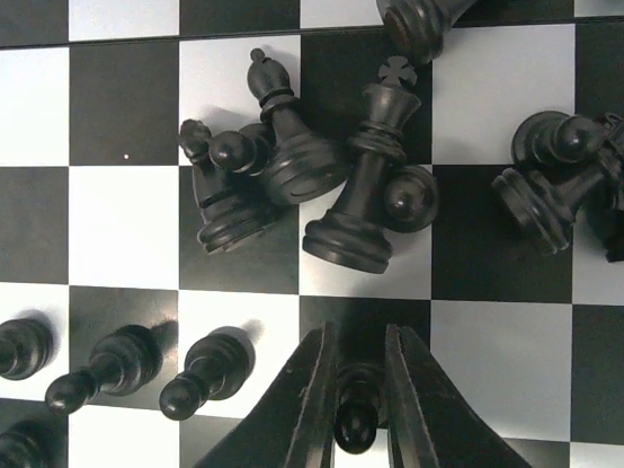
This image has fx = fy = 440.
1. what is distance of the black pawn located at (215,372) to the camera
9.9 centimeters or so.
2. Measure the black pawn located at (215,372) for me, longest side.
It comes to about 2.2 centimeters.
